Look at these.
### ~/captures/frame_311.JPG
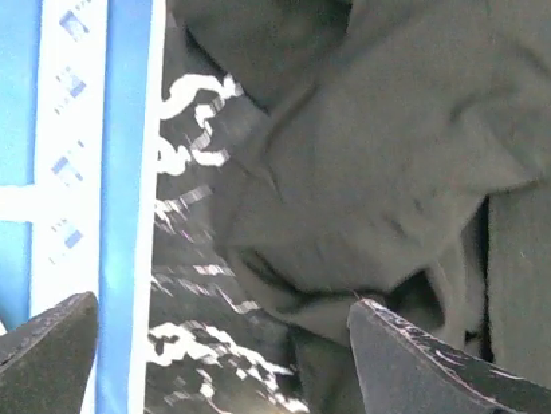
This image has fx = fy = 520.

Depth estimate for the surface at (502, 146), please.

24.3 cm

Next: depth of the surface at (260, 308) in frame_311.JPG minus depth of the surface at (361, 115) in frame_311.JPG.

9.2 cm

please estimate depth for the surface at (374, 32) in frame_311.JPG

26.3 cm

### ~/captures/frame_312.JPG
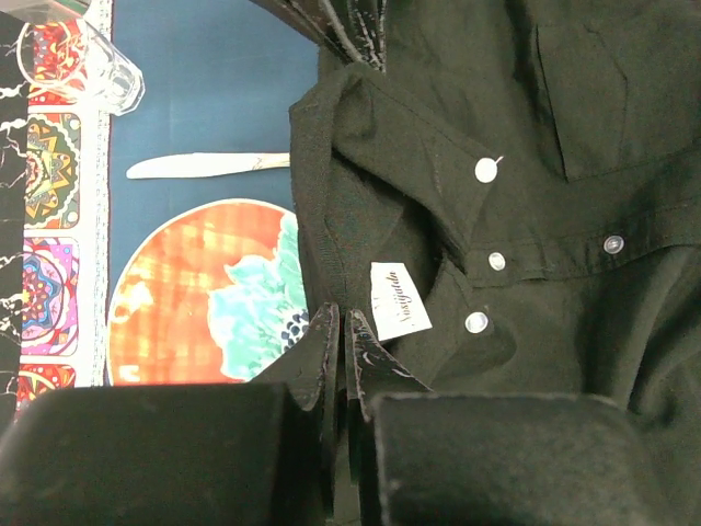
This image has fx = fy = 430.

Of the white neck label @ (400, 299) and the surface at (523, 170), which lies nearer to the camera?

The white neck label @ (400, 299)

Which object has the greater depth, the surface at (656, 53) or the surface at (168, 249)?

The surface at (168, 249)

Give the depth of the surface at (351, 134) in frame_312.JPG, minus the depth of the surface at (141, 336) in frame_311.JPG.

-19.1 cm

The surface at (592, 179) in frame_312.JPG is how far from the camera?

28.6 cm

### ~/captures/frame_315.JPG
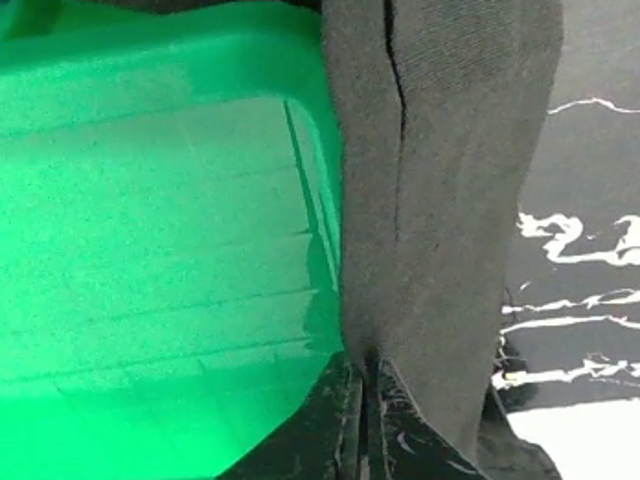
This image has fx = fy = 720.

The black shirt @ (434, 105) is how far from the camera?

14.0 cm

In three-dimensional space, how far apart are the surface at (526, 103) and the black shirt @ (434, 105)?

3.0 cm

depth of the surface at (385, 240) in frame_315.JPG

14.4 cm

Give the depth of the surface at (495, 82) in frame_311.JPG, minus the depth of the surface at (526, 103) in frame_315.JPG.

8.5 cm

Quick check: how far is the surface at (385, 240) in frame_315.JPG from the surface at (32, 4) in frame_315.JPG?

8.0 cm

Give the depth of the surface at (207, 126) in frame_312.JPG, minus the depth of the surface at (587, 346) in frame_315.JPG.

8.6 cm

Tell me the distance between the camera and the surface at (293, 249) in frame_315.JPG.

22.7 cm

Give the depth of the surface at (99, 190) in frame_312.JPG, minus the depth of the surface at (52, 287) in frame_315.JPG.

14.4 cm

